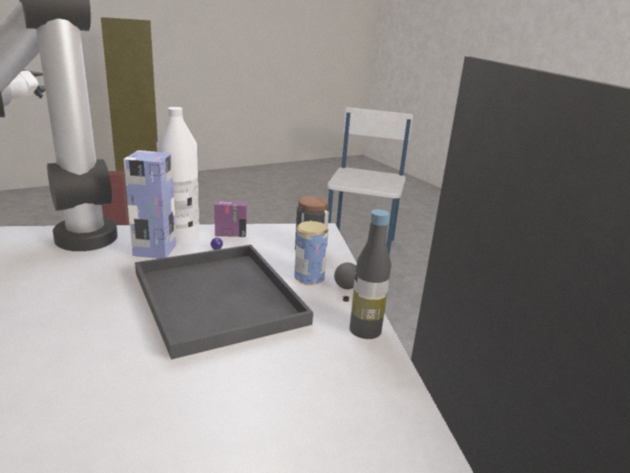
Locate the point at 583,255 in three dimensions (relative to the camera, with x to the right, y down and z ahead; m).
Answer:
(0.464, 0.032, 0.865)

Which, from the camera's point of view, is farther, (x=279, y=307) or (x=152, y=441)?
(x=279, y=307)

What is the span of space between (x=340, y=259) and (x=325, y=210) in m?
0.124

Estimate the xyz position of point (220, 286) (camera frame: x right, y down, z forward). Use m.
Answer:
(-0.192, 0.102, 1.021)

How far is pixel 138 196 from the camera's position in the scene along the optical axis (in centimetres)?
106.2

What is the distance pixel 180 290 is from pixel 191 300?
46 mm

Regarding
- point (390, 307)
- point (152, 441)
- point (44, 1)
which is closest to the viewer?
point (152, 441)

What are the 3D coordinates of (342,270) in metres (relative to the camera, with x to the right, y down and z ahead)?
(0.056, 0.068, 1.023)

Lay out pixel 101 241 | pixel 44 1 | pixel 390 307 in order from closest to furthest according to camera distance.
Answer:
1. pixel 44 1
2. pixel 101 241
3. pixel 390 307

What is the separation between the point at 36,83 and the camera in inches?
48.05

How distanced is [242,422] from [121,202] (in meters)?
1.938

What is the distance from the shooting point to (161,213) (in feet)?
3.523

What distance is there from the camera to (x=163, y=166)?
3.449ft

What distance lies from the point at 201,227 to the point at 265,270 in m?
0.303

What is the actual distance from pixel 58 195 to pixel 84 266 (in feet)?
0.531

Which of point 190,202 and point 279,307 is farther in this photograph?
point 190,202

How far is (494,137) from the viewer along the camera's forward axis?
1.132 m

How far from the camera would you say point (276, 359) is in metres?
0.825

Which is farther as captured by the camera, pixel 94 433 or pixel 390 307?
pixel 390 307

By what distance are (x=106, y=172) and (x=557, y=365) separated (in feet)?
3.311

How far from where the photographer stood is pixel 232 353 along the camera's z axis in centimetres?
83.1

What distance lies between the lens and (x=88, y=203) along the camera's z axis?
1117 mm

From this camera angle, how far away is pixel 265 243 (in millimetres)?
1227
